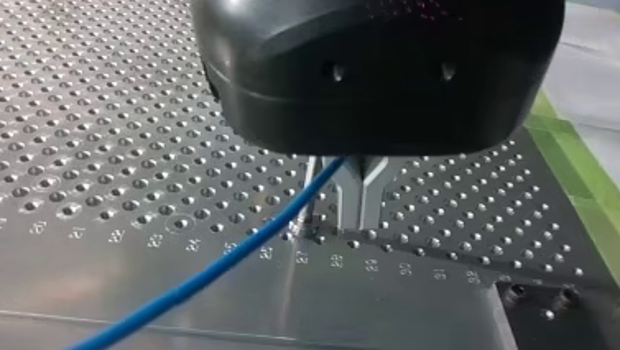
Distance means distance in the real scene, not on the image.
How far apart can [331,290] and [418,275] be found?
0.176 ft

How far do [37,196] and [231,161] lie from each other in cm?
11.5

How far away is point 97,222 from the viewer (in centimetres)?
27.5

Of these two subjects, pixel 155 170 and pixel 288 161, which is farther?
pixel 288 161

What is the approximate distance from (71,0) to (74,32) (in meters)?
0.071

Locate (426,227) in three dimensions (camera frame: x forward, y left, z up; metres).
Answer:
(0.314, -0.074, -0.033)

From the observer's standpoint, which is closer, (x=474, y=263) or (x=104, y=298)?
(x=104, y=298)

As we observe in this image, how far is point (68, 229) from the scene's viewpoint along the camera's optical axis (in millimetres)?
269

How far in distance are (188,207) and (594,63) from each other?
56.1 cm

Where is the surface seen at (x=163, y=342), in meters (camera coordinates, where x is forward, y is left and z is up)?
(0.224, 0.066, -0.075)

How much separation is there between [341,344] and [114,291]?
0.368 feet

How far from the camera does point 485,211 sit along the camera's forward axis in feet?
1.104

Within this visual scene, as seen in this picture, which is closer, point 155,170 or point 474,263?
point 474,263

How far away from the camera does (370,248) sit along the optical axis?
0.291 m

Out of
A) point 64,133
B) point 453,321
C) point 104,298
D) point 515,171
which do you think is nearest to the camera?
point 104,298

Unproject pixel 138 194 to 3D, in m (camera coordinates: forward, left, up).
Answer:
(0.297, 0.101, -0.012)

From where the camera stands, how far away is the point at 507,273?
293 millimetres

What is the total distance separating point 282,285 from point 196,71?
0.772 ft

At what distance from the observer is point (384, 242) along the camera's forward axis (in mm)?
298

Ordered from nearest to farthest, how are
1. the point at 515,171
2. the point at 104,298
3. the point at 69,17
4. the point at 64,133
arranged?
the point at 104,298 < the point at 64,133 < the point at 515,171 < the point at 69,17

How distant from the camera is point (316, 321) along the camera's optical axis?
24.5 cm

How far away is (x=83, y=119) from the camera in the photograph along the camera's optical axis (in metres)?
0.348

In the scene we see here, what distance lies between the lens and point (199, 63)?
1.443 feet
